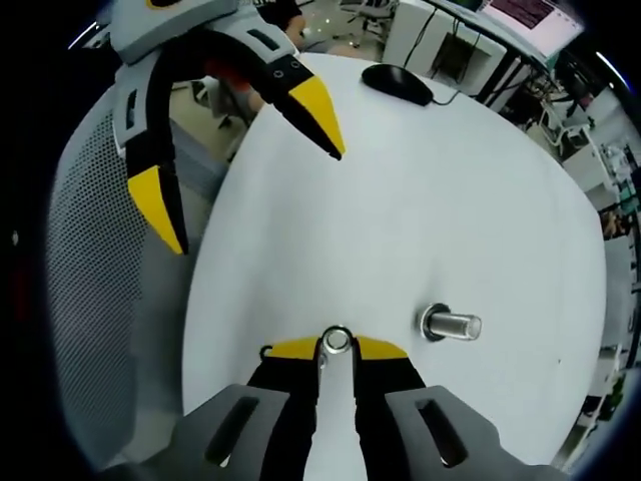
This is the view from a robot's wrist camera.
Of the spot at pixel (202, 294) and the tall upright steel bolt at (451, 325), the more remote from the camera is the spot at pixel (202, 294).
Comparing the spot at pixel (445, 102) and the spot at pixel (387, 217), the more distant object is the spot at pixel (445, 102).
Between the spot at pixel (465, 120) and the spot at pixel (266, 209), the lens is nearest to the spot at pixel (266, 209).
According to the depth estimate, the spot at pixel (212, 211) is 19.1 centimeters from the camera.
